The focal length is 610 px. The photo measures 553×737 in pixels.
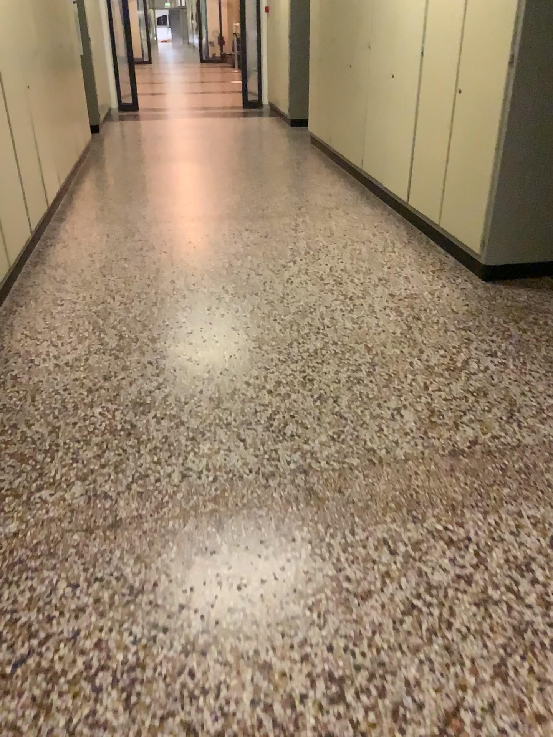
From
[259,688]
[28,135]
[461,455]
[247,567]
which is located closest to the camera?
[259,688]

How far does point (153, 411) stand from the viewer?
2.38 metres

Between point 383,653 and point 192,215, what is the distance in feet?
12.7

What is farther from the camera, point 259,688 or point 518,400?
point 518,400

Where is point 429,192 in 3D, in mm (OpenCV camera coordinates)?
(1023, -1115, 4074)

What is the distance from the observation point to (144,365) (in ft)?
8.88

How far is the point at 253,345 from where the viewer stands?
287 centimetres

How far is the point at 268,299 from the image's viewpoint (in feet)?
11.0

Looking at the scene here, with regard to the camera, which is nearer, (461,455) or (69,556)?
(69,556)

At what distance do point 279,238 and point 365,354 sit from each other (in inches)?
68.9

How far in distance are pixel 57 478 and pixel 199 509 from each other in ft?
1.68

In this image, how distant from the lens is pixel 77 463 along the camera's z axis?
2105 mm

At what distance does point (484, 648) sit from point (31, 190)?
3.74 metres

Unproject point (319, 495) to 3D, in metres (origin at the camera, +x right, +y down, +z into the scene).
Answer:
(0.14, 0.43, 1.96)

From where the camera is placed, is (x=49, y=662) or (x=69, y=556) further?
(x=69, y=556)

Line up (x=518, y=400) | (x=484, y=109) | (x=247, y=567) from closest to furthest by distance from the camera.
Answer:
(x=247, y=567) < (x=518, y=400) < (x=484, y=109)

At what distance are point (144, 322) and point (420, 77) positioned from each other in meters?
2.48

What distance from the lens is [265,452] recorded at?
2162 mm

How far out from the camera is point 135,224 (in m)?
4.58

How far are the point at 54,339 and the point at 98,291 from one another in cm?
62

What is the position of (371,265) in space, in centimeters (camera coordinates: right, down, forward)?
(60, -60, 383)

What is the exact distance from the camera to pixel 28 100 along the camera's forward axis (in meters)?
4.03

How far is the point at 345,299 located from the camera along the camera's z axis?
132 inches
